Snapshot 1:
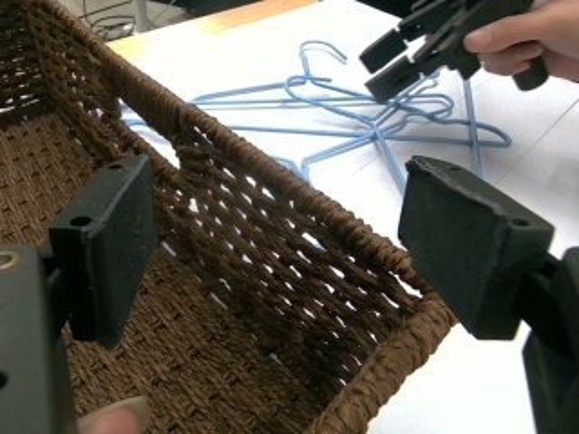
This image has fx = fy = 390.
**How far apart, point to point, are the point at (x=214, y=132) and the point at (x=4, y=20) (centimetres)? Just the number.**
25.4

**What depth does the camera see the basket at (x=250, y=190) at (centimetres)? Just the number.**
17.8

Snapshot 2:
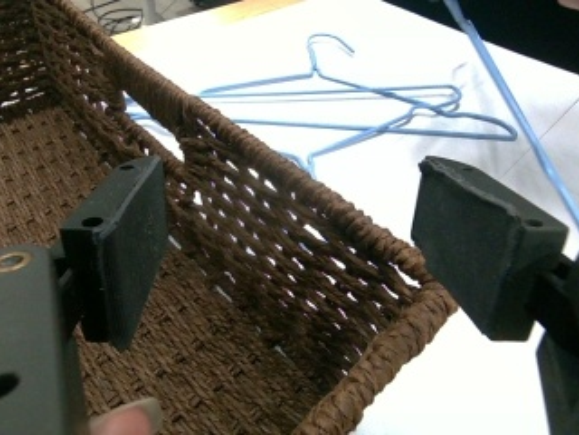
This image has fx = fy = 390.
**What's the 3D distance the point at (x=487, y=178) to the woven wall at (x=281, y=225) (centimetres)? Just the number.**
9.5

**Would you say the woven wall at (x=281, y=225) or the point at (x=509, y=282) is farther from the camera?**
woven wall at (x=281, y=225)

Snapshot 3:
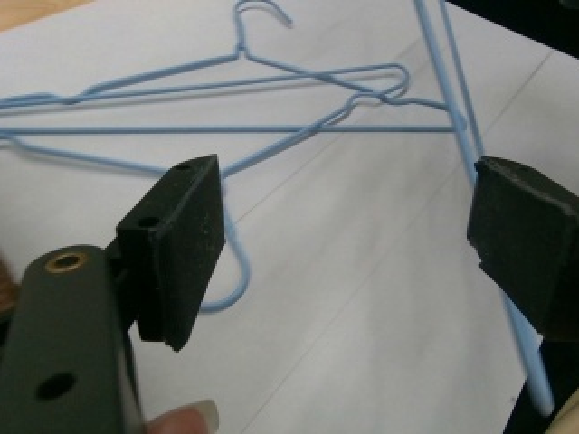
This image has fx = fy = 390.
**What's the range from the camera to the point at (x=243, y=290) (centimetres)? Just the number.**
24.3

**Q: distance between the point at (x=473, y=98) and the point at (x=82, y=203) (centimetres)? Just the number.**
34.8

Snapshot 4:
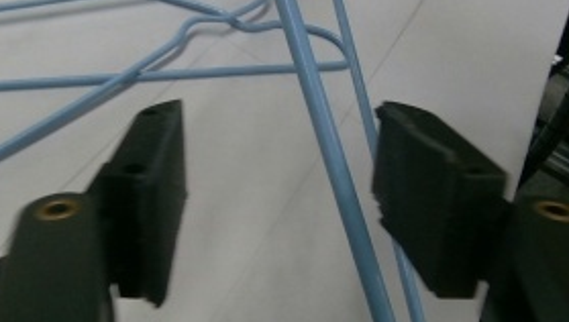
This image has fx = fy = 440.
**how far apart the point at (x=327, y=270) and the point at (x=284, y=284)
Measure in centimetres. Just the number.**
2.3

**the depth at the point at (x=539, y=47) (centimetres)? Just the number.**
35.3

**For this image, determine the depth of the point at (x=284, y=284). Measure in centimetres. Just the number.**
20.5

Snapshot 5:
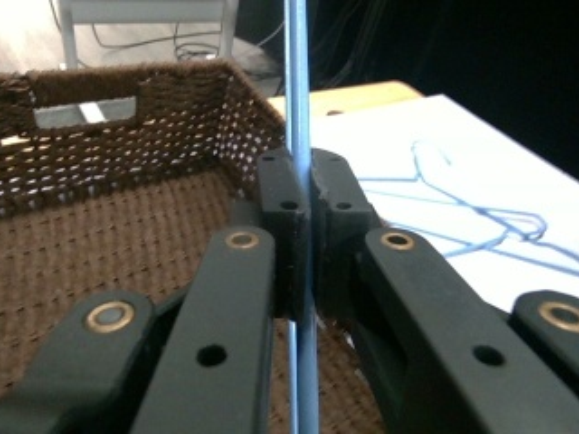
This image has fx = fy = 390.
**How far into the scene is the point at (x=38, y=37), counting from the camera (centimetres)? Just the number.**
184.8

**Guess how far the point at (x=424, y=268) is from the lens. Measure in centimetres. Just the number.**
7.2

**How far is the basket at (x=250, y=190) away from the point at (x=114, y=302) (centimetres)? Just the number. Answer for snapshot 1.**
10.4

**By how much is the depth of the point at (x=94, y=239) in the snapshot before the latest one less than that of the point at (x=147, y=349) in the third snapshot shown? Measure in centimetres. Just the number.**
15.1

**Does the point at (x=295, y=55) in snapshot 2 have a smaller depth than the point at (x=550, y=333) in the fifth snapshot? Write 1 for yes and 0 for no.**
0

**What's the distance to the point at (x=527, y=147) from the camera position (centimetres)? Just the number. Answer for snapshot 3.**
33.5

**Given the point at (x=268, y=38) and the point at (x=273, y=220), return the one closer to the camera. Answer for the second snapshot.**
point at (x=273, y=220)

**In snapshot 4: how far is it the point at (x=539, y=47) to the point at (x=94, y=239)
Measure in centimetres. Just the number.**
37.6

